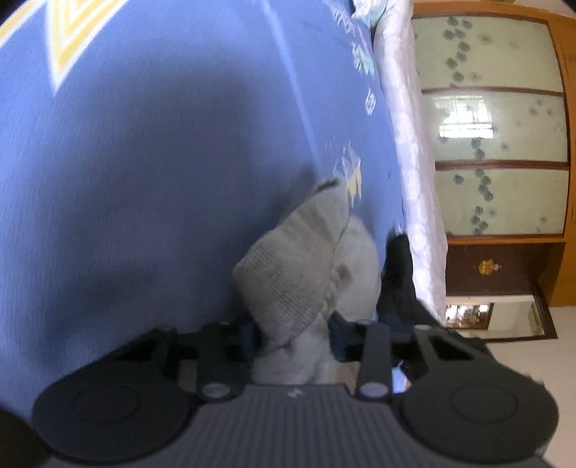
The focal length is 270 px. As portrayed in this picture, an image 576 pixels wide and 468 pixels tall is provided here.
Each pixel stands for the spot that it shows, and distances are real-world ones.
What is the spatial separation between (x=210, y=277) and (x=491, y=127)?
2.36 metres

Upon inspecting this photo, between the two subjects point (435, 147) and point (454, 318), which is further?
point (454, 318)

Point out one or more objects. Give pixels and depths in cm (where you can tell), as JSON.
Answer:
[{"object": "beige pants", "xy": [299, 266]}, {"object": "white bed edging", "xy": [414, 151], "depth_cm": 76.0}, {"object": "blue bedsheet", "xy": [151, 173], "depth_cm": 9.1}, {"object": "wooden wardrobe", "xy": [497, 151], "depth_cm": 162.0}, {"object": "dark garment", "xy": [398, 284], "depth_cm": 54.2}]

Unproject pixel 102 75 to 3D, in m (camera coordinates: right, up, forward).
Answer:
(-0.071, 0.063, 0.064)

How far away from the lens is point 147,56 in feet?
0.26

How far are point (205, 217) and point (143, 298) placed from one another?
0.152 feet

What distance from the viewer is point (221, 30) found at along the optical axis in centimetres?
11.6

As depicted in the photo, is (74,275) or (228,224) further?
(228,224)

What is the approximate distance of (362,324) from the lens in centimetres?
10.2

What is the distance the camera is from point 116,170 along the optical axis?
7.7cm

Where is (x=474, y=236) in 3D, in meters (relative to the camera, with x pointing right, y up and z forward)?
(1.673, 0.088, 2.072)

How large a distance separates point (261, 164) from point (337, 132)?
16.0 cm

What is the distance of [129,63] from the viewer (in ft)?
0.24

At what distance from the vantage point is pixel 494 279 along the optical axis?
2395 mm

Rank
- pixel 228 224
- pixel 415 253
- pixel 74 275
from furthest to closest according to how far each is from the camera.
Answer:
pixel 415 253 → pixel 228 224 → pixel 74 275

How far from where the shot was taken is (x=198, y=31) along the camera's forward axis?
0.10 meters

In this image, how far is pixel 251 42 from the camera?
14.0 cm

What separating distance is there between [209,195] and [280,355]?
8.5 cm
